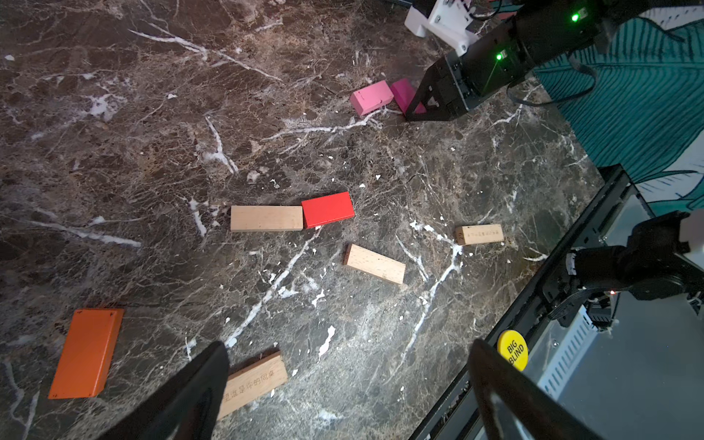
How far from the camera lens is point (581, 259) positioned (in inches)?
15.49

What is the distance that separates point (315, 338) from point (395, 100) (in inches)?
13.09

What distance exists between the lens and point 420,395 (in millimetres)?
292

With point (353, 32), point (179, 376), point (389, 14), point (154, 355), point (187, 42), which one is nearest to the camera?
point (179, 376)

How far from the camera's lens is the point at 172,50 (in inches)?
11.43

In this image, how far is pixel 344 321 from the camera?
28.4 cm

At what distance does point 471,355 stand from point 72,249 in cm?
32.1

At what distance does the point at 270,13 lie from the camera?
0.35 metres

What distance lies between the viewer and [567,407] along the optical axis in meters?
0.35

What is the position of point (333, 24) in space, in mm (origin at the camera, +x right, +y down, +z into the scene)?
(-19, -271, 378)

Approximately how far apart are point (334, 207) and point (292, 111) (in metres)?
0.13

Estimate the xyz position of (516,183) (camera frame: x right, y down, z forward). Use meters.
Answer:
(0.299, -0.049, 0.430)

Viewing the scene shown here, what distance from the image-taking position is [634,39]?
0.46m

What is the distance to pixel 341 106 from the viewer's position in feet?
1.15

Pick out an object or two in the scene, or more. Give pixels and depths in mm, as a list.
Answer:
- red block [327, 209]: 292 mm

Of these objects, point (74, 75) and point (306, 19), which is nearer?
point (74, 75)

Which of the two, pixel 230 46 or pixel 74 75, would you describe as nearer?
pixel 74 75

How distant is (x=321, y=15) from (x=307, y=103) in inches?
5.88
